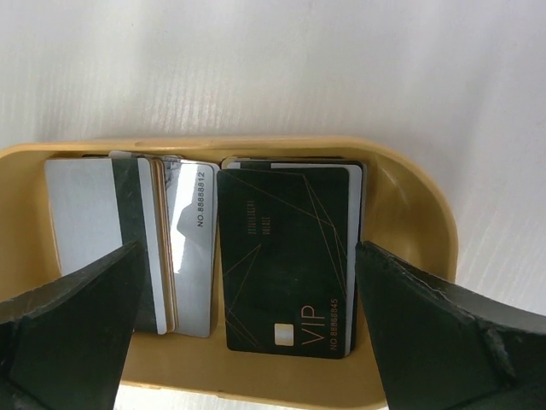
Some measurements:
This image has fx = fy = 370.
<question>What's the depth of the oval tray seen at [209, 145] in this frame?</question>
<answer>151 millimetres</answer>
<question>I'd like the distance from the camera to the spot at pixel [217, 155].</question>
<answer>159 millimetres</answer>
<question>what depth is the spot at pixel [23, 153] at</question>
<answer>141 millimetres</answer>
